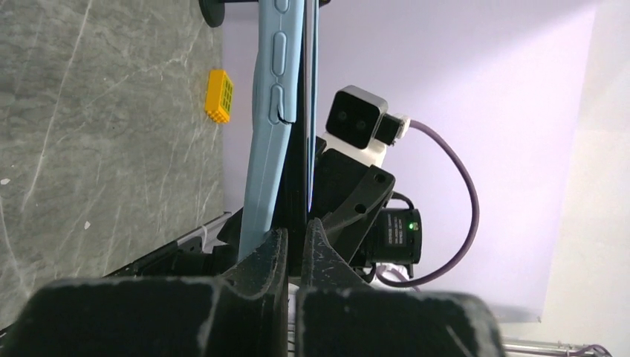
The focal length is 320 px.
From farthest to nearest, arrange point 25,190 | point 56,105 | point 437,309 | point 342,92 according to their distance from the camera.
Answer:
point 56,105
point 25,190
point 342,92
point 437,309

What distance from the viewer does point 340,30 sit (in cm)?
76.2

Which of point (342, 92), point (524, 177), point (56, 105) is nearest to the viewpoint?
point (342, 92)

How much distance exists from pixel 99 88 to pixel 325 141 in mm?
317

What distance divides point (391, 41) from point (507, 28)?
0.27 m

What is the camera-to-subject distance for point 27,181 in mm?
304

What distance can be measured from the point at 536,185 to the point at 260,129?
92.1 centimetres

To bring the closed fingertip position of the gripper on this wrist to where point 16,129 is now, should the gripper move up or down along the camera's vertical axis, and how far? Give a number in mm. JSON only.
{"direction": "up", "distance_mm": 64}

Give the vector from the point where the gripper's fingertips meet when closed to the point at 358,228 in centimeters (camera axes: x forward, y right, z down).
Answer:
(8.1, 3.8, 1.7)

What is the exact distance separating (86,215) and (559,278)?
109.5cm

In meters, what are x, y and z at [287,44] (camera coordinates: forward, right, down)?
(0.104, -0.009, -0.044)

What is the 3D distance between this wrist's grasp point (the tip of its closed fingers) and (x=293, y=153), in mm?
39

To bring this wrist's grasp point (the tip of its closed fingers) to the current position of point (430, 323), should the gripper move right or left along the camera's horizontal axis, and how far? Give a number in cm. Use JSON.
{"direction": "right", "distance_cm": 1.8}

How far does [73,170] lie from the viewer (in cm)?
35.5

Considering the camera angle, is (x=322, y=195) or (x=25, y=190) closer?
(x=322, y=195)

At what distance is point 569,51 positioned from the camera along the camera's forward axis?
0.75 meters

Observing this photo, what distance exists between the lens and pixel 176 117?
568 mm

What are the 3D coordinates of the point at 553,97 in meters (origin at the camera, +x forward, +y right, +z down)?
(0.771, 0.583, -0.201)

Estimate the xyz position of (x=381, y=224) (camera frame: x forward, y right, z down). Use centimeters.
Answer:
(30.7, 6.4, 4.2)

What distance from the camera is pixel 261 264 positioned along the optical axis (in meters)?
0.09

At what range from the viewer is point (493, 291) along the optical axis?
867mm

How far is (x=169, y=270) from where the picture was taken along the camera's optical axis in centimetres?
52.6

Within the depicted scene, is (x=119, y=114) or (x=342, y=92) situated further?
(x=119, y=114)

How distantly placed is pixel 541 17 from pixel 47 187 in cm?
98.0

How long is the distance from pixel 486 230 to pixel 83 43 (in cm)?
90.8

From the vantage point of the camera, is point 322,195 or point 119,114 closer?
point 322,195

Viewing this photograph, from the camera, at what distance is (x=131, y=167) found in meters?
0.45
